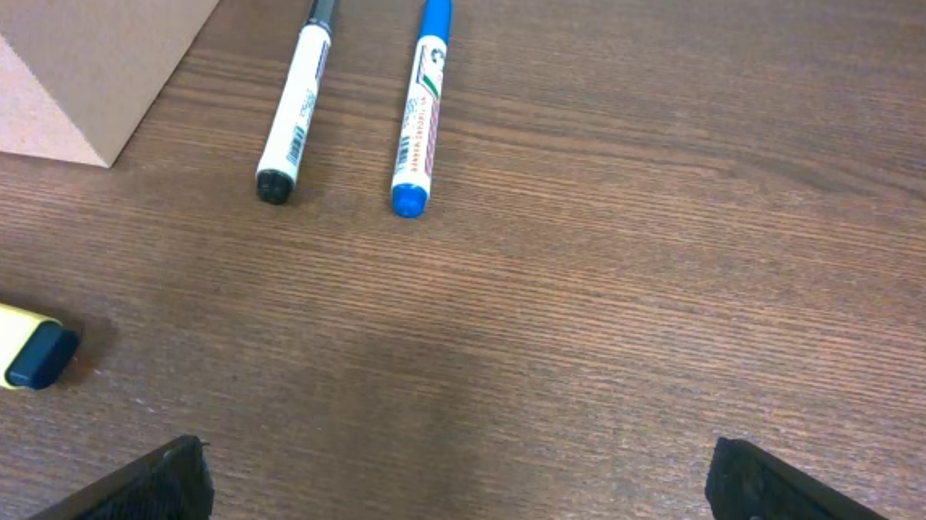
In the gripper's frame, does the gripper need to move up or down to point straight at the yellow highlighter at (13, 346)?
It's down in the gripper's frame.
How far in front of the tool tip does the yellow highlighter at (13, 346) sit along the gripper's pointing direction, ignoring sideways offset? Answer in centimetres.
About 7.5cm.
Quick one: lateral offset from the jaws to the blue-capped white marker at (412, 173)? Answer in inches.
Close to 0.8in to the left.
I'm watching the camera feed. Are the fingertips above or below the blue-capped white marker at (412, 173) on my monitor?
The fingertips appear below the blue-capped white marker at (412, 173) in the image.
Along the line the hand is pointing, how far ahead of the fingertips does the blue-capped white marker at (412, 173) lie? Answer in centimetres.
About 13.7cm, forward only.
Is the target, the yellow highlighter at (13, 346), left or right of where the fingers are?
Pretty sure it's left.
